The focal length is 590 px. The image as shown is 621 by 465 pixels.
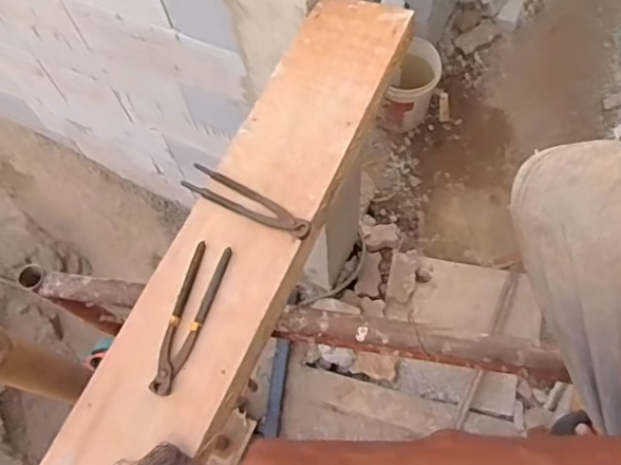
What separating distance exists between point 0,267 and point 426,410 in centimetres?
195.3

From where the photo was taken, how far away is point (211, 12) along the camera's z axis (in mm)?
1385

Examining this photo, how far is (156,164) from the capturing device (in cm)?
255.7

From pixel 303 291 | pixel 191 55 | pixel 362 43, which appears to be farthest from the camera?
pixel 303 291

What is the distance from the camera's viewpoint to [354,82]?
1.008 m

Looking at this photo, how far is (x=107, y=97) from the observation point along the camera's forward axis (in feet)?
7.048

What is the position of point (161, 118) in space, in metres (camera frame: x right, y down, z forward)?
(-0.533, -0.405, 2.100)

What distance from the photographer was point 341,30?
1.060 meters

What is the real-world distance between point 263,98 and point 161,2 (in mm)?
595

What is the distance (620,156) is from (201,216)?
60.8 centimetres

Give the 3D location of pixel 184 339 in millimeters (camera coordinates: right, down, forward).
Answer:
(-177, 150, 826)

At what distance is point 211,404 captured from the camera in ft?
2.609

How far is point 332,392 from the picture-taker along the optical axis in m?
2.698

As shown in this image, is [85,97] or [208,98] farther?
[85,97]

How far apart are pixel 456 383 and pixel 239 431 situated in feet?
3.302

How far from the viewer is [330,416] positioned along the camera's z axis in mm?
2630

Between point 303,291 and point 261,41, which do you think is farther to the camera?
point 303,291

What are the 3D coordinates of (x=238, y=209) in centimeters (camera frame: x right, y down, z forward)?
(-11.2, -3.5, 91.0)

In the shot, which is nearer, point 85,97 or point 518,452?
point 518,452

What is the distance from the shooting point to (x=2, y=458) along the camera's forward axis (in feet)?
7.753

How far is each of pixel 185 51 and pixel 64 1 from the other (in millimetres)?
390

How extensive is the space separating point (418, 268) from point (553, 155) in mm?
2416

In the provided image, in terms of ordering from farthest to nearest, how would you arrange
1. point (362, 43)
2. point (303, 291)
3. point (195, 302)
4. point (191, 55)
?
point (303, 291), point (191, 55), point (362, 43), point (195, 302)
